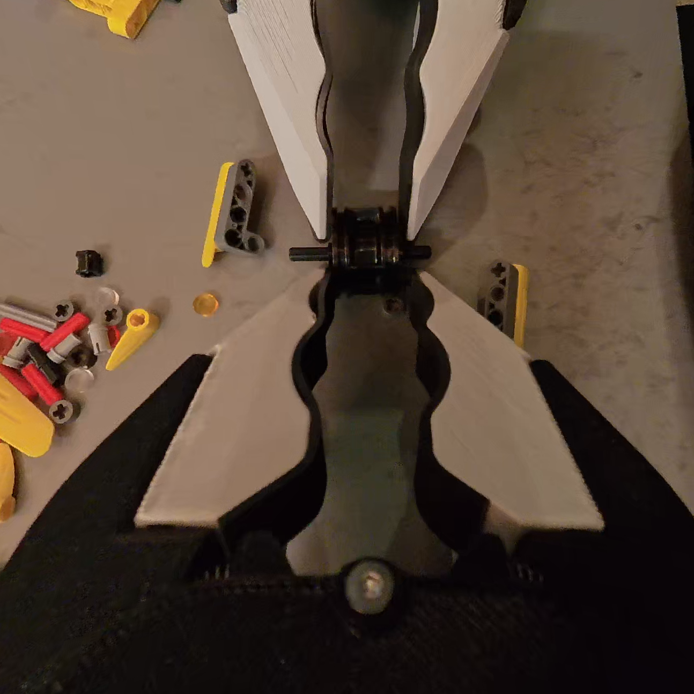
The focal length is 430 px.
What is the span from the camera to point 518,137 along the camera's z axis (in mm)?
165

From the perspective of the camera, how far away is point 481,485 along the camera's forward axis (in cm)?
6.8

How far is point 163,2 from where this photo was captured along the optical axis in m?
0.179

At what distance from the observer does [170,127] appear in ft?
0.555

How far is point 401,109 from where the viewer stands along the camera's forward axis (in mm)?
168

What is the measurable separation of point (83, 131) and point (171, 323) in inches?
3.43

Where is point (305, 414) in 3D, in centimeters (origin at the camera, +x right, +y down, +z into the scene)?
(-0.7, 1.2, 8.2)

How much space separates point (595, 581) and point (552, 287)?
0.119 meters

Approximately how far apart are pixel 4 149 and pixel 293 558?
0.183 m

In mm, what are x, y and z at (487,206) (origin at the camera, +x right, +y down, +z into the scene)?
(55, -55, 160)

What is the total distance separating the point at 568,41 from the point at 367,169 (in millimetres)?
109

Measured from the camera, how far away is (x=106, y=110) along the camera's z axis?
17.1 cm

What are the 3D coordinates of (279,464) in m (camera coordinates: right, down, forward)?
(-0.011, 0.019, 0.073)

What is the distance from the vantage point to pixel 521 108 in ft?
0.547

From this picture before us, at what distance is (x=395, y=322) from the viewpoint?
15.3 cm

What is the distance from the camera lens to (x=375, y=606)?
55 mm
